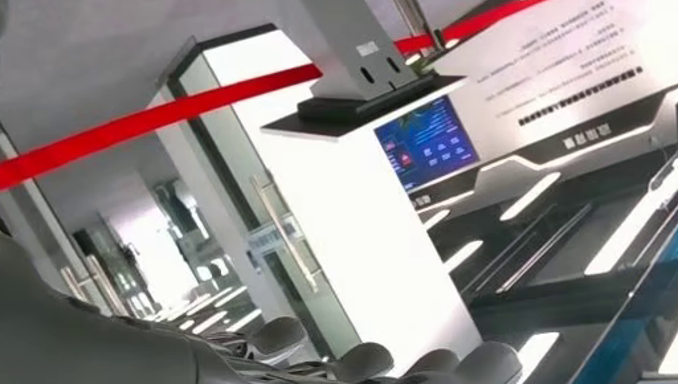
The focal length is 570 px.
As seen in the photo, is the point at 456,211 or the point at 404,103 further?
the point at 456,211

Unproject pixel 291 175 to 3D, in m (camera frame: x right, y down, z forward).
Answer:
(-0.281, -0.098, 3.554)

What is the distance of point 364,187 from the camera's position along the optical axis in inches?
154.14

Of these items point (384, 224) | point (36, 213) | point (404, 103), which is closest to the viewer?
point (404, 103)

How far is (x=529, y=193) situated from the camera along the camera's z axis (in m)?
8.127

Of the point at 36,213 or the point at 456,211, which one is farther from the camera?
the point at 456,211

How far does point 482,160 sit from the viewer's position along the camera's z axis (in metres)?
8.941

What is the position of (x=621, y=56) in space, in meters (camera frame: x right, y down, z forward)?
(3.676, -1.764, 7.272)

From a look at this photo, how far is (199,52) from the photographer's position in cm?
358.1

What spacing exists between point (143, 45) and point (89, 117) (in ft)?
2.890

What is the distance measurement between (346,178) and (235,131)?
30.69 inches

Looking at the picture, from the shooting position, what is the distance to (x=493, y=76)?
8.553 metres

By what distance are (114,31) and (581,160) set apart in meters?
7.017

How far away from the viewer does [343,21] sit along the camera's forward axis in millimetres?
1447

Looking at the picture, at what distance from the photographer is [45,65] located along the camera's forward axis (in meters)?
2.823

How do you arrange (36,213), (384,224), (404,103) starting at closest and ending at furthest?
(404,103)
(36,213)
(384,224)

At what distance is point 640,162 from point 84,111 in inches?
271.89

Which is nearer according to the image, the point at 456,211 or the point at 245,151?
the point at 245,151

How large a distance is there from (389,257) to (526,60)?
5.389 metres

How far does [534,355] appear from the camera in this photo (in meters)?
3.410

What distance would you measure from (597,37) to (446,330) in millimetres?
5232

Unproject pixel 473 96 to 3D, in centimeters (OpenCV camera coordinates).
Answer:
(210.8, -149.2, 888.5)

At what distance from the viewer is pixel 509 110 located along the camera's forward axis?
8.610m
